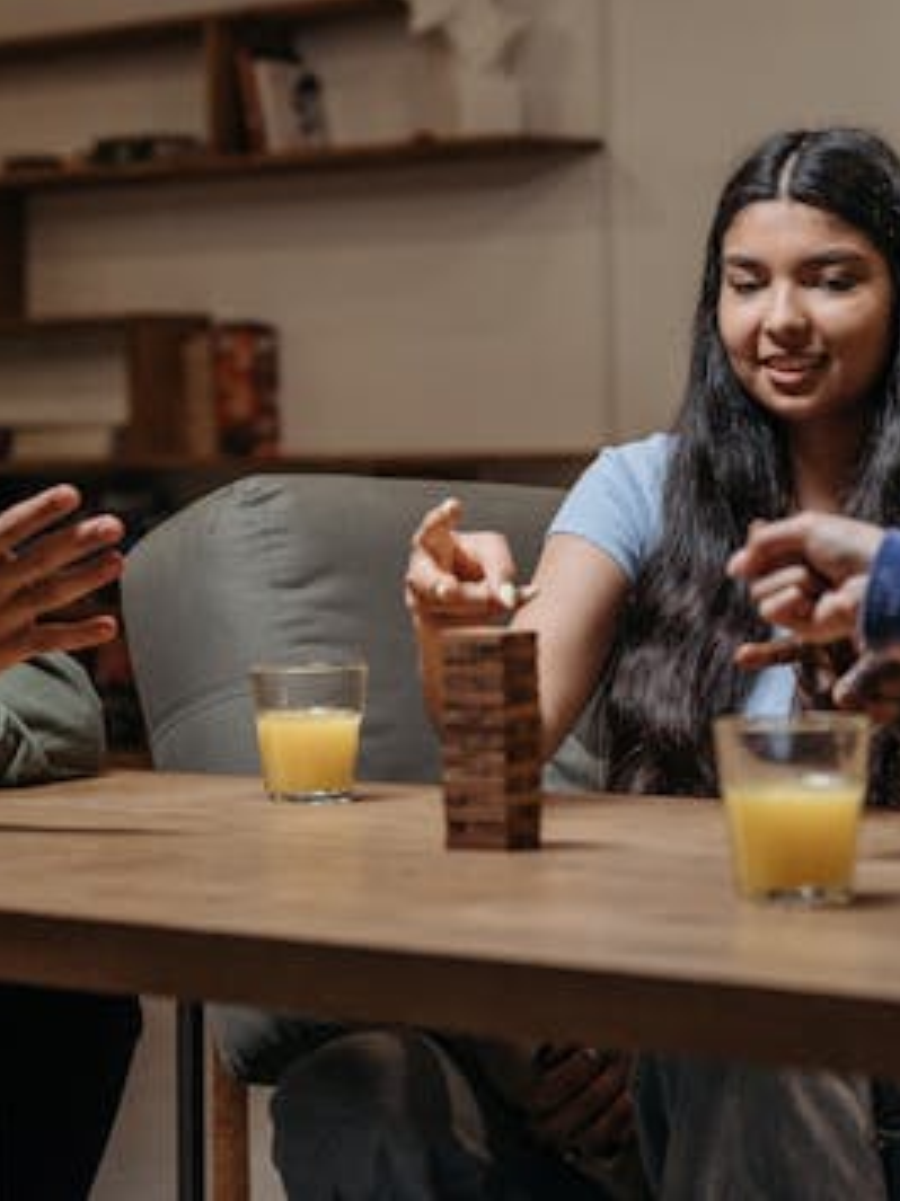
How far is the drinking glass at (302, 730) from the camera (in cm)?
238.3
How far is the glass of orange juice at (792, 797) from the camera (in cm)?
171.4
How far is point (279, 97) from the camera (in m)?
7.391
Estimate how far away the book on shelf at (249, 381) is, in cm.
755.9
